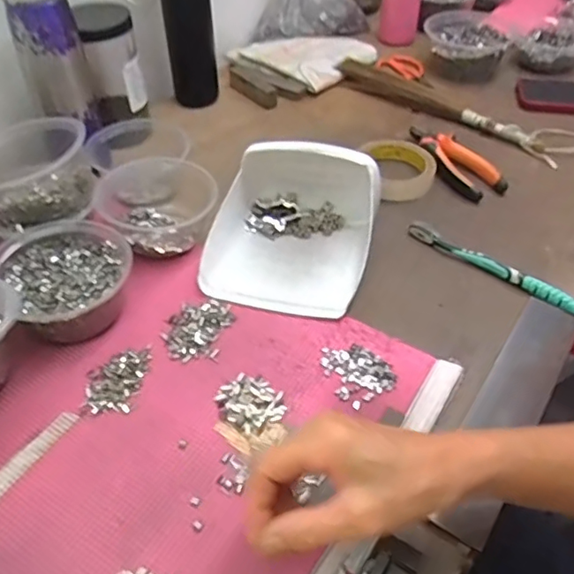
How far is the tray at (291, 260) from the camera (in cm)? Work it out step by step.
Edges: (312, 142), (276, 312)
Real size across the view ~ 16.9 cm
Size in pixels = sqrt((312 - 276)**2 + (312 - 142)**2) = 174 px
Focal length ~ 560 px
Depth = focal length * real size / size in pixels = 560 * 16.9 / 174 = 54.4 cm
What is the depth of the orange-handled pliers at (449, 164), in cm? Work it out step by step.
Edges: (411, 126), (501, 195)
Real size across the view ~ 13.8 cm
Size in pixels = sqrt((501 - 411)**2 + (195 - 126)**2) = 113 px
Depth = focal length * real size / size in pixels = 560 * 13.8 / 113 = 68.4 cm
